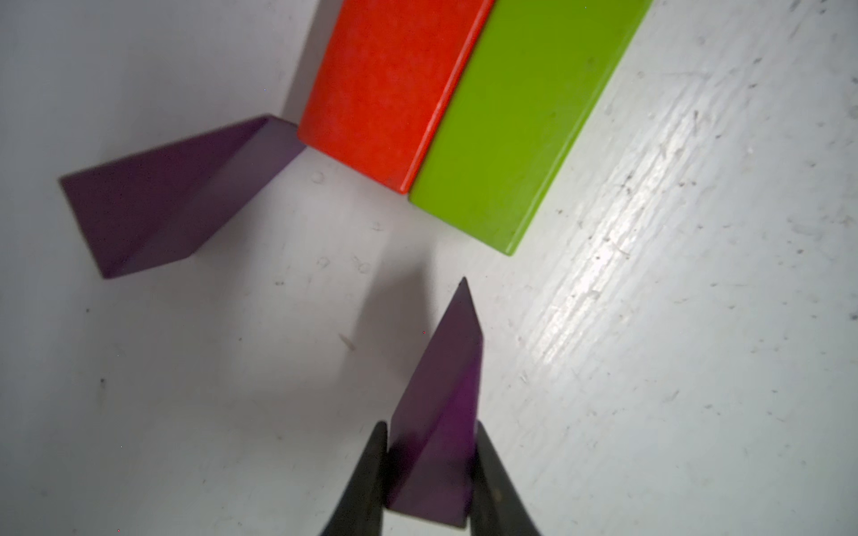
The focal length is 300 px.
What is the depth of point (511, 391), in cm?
11.6
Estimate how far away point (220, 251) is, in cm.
10.9
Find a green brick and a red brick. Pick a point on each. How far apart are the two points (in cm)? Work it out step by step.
Green brick: pixel (524, 124), depth ≈ 6.7 cm
Red brick: pixel (390, 93), depth ≈ 6.8 cm
Gap across the image ≈ 3.1 cm
Depth gap = 6.8 - 6.7 = 0.1 cm
Straight-line distance = √(gap across the image² + depth gap²) = √(3.1² + 0.1²) = 3.1 cm
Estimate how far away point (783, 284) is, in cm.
10.2
